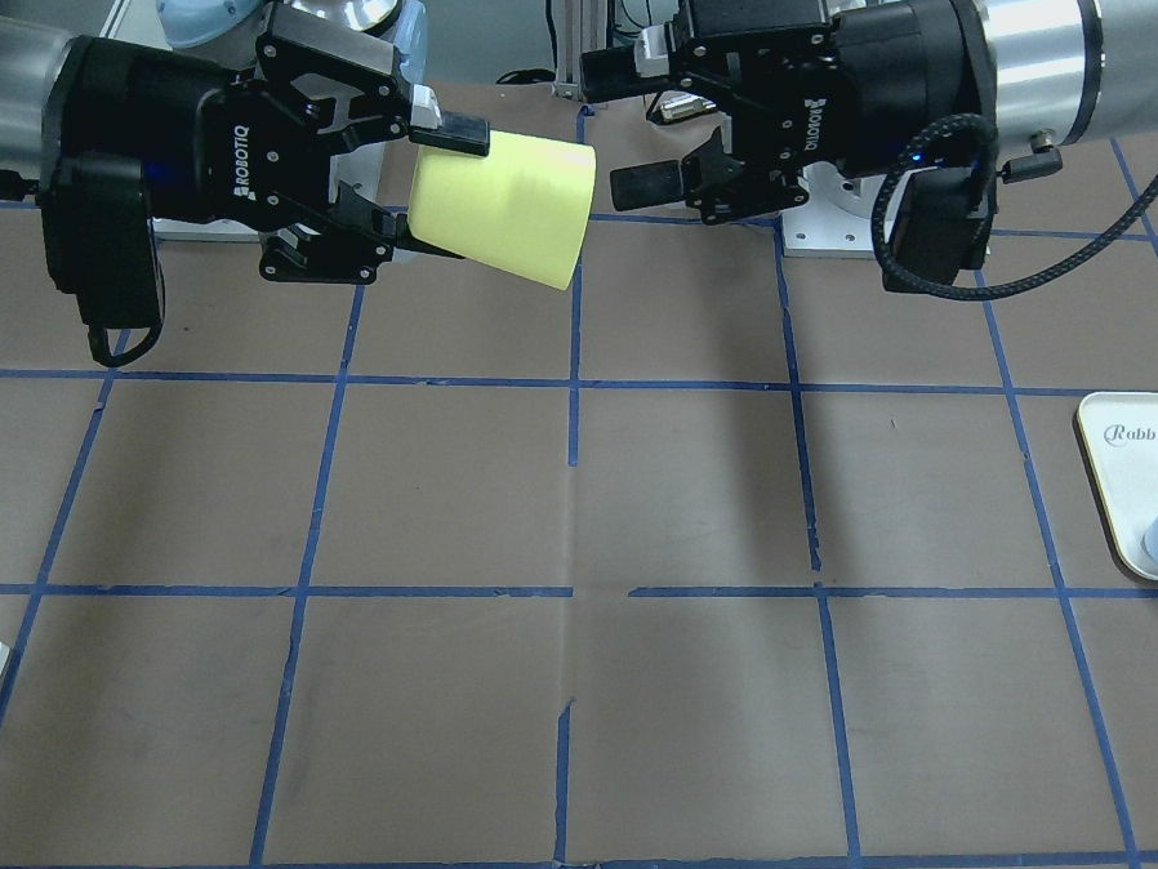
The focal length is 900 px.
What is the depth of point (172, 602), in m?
0.830
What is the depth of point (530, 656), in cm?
82.1
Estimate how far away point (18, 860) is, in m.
0.716
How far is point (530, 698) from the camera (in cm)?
80.1
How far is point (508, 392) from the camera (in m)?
0.957
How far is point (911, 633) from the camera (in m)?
0.847
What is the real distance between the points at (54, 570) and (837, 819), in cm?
74.5
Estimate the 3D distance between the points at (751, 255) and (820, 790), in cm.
60.9
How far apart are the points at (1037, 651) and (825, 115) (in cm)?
61.5
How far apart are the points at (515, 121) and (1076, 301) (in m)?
0.730
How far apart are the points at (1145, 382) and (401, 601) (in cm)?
83.2
